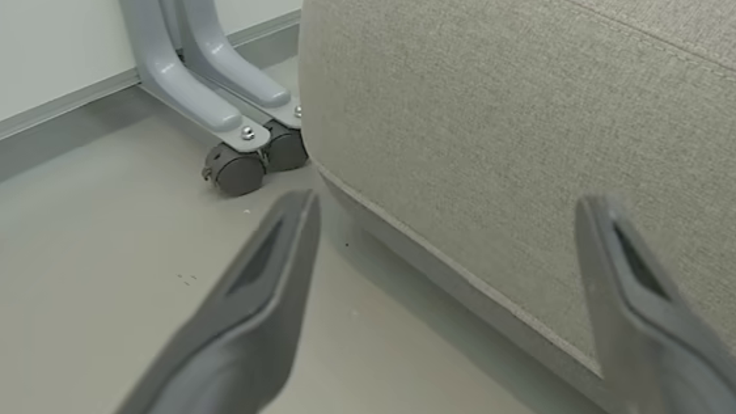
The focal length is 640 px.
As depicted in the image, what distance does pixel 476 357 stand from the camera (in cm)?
55.7

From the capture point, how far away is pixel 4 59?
65.0 centimetres

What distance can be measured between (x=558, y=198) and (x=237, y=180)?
1.363 ft

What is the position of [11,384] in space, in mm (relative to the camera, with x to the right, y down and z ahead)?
(-285, 142, 541)

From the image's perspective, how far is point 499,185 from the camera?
1.304ft

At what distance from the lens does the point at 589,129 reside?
1.100ft

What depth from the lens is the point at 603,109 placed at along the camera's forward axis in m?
0.33

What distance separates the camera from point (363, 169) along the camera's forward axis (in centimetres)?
51.0

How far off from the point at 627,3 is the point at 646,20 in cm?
1.5

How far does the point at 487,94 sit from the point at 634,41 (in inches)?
3.56

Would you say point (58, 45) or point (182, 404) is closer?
point (182, 404)

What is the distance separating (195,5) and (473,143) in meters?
0.47

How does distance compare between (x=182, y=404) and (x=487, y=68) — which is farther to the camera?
(x=487, y=68)

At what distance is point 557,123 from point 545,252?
0.09 meters

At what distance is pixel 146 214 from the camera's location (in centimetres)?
68.4

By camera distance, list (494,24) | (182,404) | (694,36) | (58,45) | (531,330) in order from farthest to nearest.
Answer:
(58,45), (531,330), (494,24), (694,36), (182,404)

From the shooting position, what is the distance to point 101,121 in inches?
31.46

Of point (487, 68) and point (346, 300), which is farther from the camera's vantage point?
point (346, 300)

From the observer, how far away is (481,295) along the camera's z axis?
1.577 ft

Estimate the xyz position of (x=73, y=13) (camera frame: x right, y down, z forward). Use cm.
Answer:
(-30.1, -20.0, 67.6)

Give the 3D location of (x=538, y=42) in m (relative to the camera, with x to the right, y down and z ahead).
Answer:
(0.097, -0.093, 0.351)

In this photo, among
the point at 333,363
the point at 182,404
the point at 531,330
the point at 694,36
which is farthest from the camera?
the point at 333,363

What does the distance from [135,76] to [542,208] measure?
55.6cm
